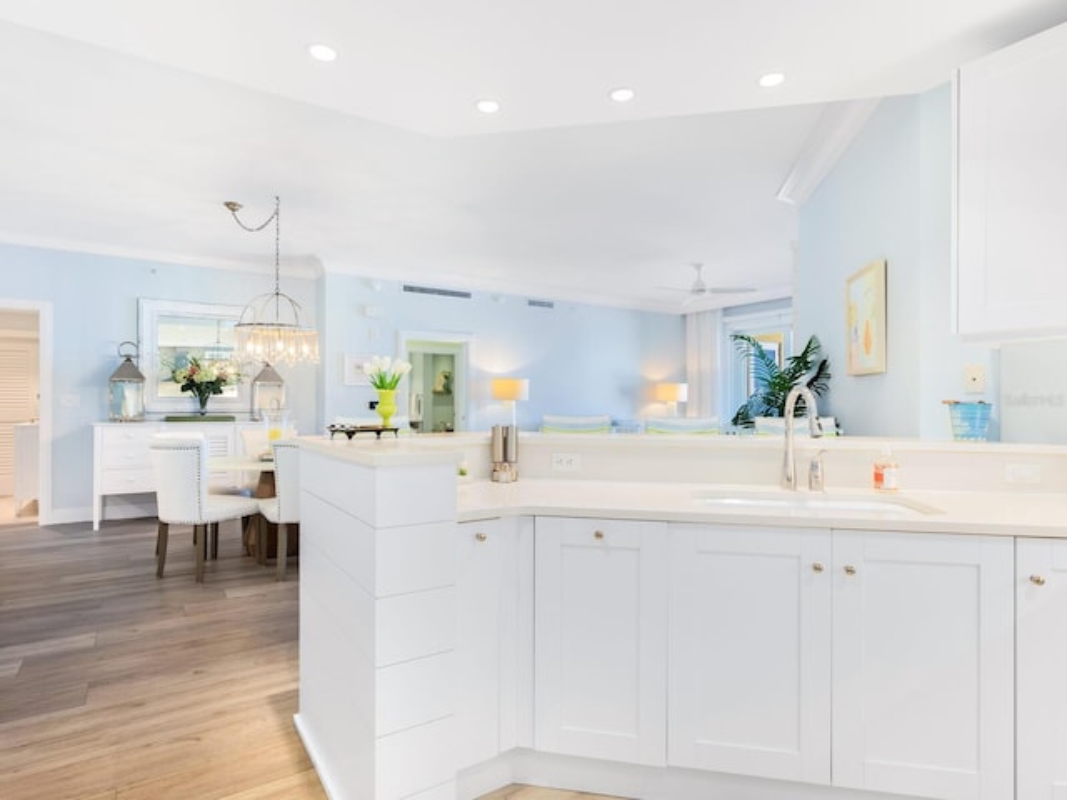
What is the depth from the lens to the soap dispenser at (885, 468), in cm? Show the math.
Edges: (885, 445), (885, 490)
True span across the line of sight ≈ 16.3 cm
Span in the image = 490 − 445 = 45 px
Focal length ≈ 590 px
Depth = focal length × true span ÷ span in the image = 590 × 16.3 ÷ 45 = 213.7 cm
